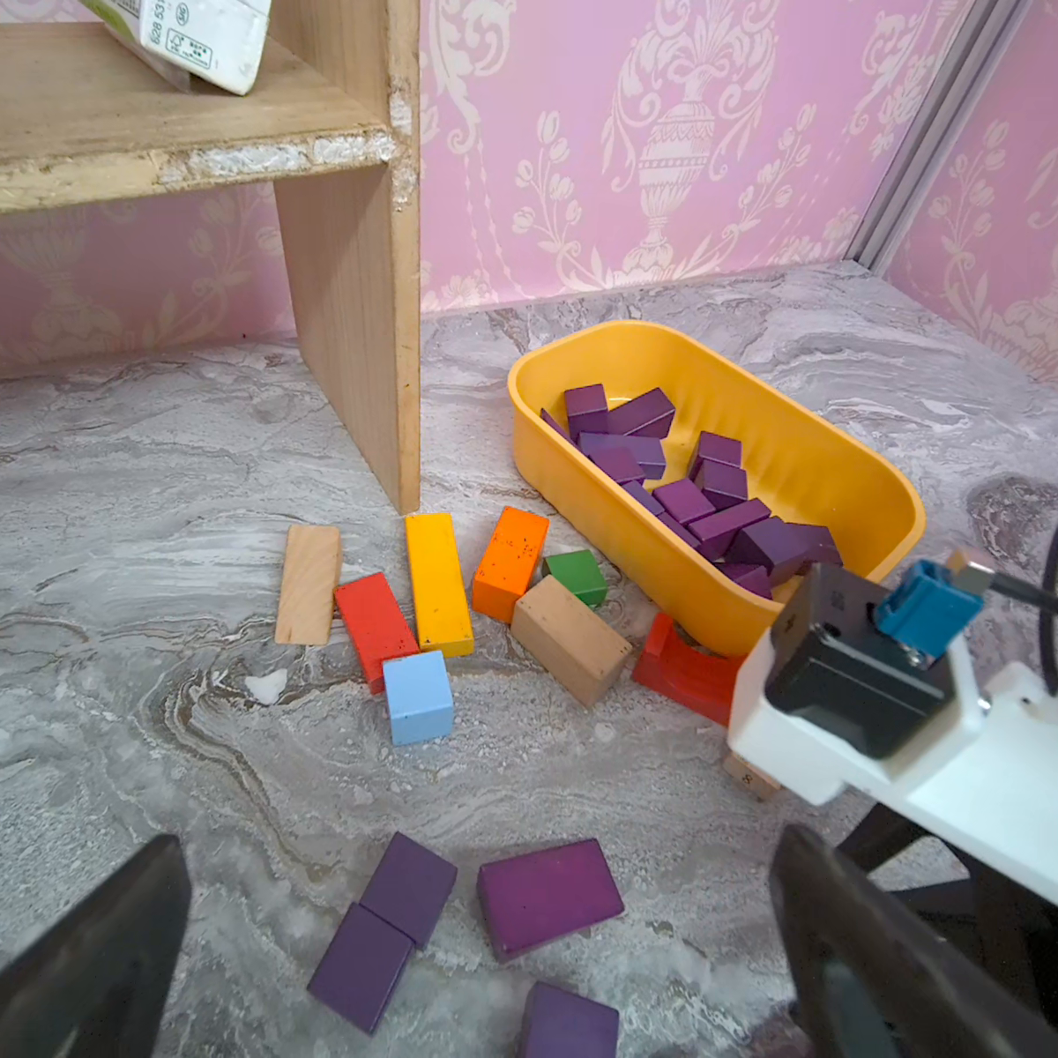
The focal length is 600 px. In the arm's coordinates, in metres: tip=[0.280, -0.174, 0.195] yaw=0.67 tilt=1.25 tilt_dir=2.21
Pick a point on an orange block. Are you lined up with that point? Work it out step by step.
Orange block: pixel (521, 531)
Where the gripper would land if lowered straight down: (434, 1021)
Gap right in the image ~ 0.038 m
Gap up in the image ~ 0.214 m
Image right, in the arm's axes = (cos(yaw), sin(yaw)) = (cos(0.67), sin(0.67)) = (0.784, 0.621)
Image up, in the arm's axes = (-sin(yaw), cos(yaw)) = (-0.621, 0.784)
Move = gap right * image right + gap up * image up = 0.038 * (0.784, 0.621) + 0.214 * (-0.621, 0.784) = (-0.103, 0.191) m
Target = tip + move = (0.280, -0.174) + (-0.103, 0.191) = (0.177, 0.017) m
Distance to move = sqrt((-0.103)**2 + 0.191**2) = 0.217 m
Lined up (within 0.02 m)? 0.217 >= 0.02, so no
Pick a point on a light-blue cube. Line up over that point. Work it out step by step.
Light-blue cube: pixel (415, 677)
Where the gripper would land if lowered straight down: (434, 1021)
Gap right in the image ~ -0.017 m
Gap up in the image ~ 0.120 m
Image right, in the arm's axes = (cos(yaw), sin(yaw)) = (cos(0.67), sin(0.67)) = (0.784, 0.621)
Image up, in the arm's axes = (-sin(yaw), cos(yaw)) = (-0.621, 0.784)
Move = gap right * image right + gap up * image up = -0.017 * (0.784, 0.621) + 0.120 * (-0.621, 0.784) = (-0.088, 0.084) m
Target = tip + move = (0.280, -0.174) + (-0.088, 0.084) = (0.192, -0.090) m
Distance to move = sqrt((-0.088)**2 + 0.084**2) = 0.122 m
Lined up before the move (within 0.02 m)? 0.122 >= 0.02, so no
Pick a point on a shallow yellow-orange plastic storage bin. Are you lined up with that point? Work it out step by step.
Shallow yellow-orange plastic storage bin: pixel (821, 479)
Where the gripper would land if lowered straight down: (434, 1021)
Gap right in the image ~ 0.241 m
Gap up in the image ~ 0.266 m
Image right, in the arm's axes = (cos(yaw), sin(yaw)) = (cos(0.67), sin(0.67)) = (0.784, 0.621)
Image up, in the arm's axes = (-sin(yaw), cos(yaw)) = (-0.621, 0.784)
Move = gap right * image right + gap up * image up = 0.241 * (0.784, 0.621) + 0.266 * (-0.621, 0.784) = (0.024, 0.358) m
Target = tip + move = (0.280, -0.174) + (0.024, 0.358) = (0.304, 0.184) m
Distance to move = sqrt(0.024**2 + 0.358**2) = 0.359 m
Lined up (within 0.02 m)? 0.359 >= 0.02, so no
